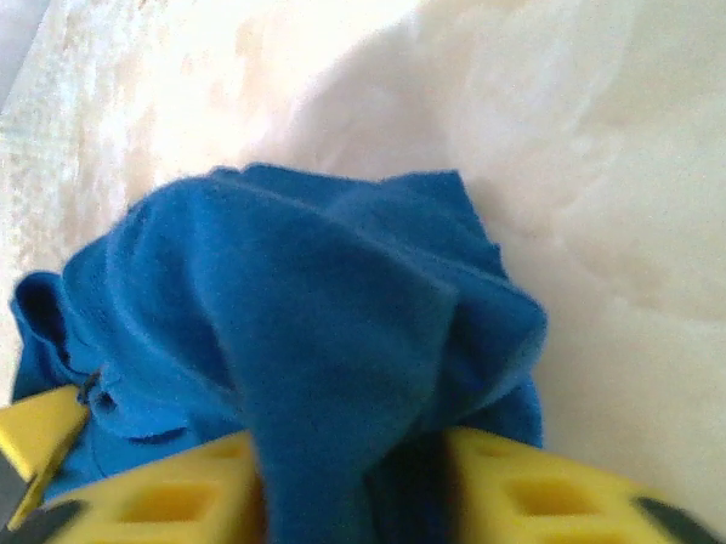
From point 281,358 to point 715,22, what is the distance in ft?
0.28

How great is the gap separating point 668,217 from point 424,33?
0.234 feet

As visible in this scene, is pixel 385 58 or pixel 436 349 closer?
pixel 436 349

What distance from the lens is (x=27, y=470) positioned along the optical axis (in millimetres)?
191

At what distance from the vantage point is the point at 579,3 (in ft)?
0.30

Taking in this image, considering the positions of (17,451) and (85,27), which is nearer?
(17,451)

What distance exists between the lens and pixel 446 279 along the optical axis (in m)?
0.09

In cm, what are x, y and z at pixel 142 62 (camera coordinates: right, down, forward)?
(-11.5, -11.0, 24.6)

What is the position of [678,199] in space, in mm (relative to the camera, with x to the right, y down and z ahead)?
(52, -12, 79)

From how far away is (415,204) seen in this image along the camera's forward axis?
0.329 ft

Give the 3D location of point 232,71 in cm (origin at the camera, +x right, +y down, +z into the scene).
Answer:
(-5.0, -7.7, 18.1)

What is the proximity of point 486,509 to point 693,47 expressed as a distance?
0.262 feet

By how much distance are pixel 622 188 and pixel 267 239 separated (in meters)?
0.06

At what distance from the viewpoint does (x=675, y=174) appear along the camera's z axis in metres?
0.08

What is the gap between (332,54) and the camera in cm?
14.1

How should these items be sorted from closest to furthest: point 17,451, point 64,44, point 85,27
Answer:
point 17,451 → point 85,27 → point 64,44

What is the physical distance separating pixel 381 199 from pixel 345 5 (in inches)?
2.88

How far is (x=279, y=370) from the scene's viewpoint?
0.241ft

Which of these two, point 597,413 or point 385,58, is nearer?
point 597,413

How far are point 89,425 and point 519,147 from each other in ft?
0.69

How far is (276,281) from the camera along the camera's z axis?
7.6 centimetres

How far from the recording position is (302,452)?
72 mm

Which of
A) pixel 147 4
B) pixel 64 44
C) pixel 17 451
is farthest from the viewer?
pixel 64 44
